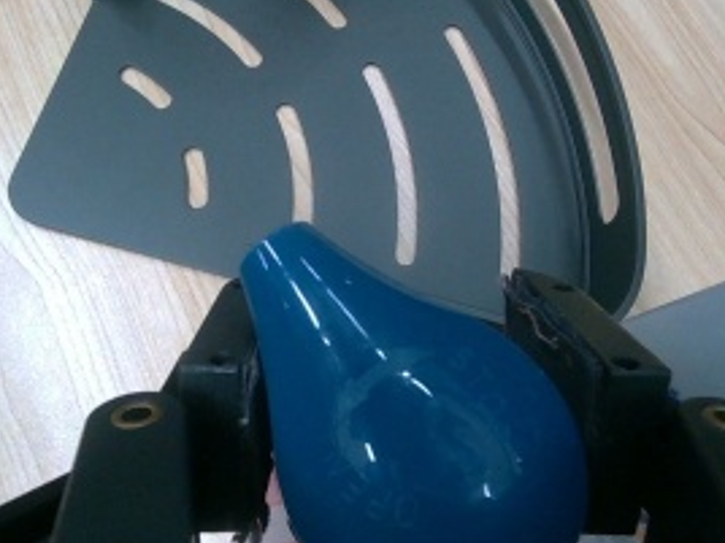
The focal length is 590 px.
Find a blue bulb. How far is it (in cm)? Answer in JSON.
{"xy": [431, 455], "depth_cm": 7.0}
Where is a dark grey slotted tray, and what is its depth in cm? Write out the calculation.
Position in the image: (101, 171)
Edges: (31, 143), (631, 143)
Span in the image = 631 − 31 = 600 px
Real span ≈ 22.2 cm
Distance from the camera = focal length × real span ÷ span in the image = 590 × 22.2 ÷ 600 = 21.8 cm
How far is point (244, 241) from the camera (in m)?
0.22
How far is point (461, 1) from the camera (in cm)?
25.3
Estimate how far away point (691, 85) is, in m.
0.25
